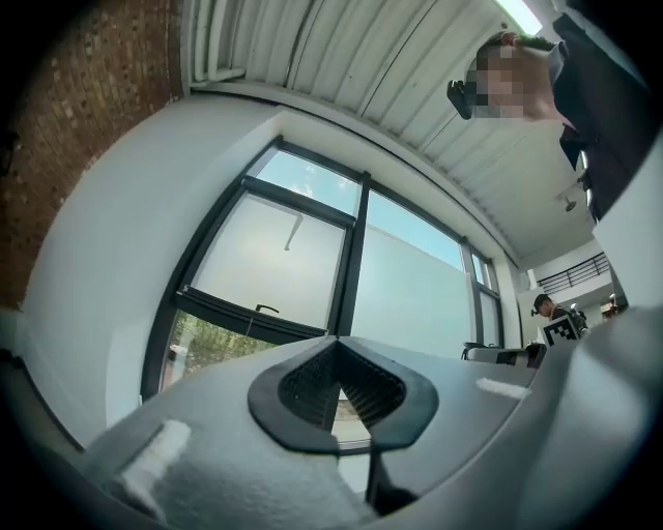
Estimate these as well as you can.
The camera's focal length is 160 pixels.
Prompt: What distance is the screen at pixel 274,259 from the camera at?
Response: About 87.9 centimeters

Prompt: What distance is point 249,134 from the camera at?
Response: About 73.8 centimeters

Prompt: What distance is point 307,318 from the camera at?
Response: About 82.1 centimeters

